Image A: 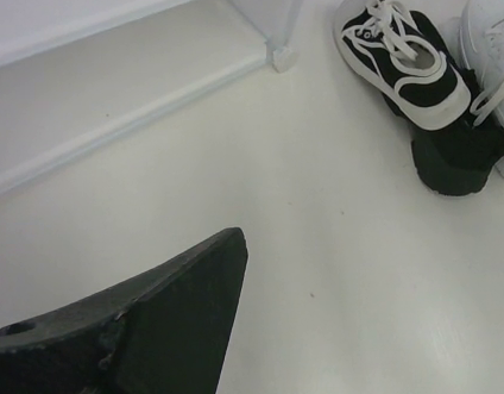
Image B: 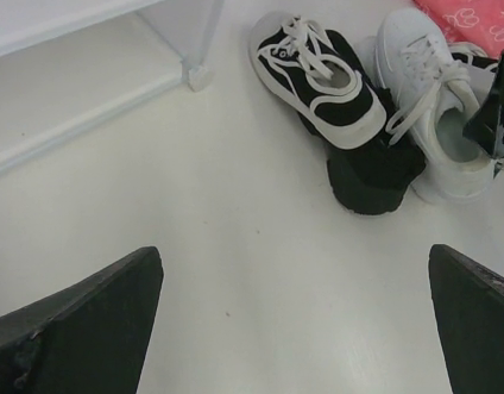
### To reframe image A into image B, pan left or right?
right

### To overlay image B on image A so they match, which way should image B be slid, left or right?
right

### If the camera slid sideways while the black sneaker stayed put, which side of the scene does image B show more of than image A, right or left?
right

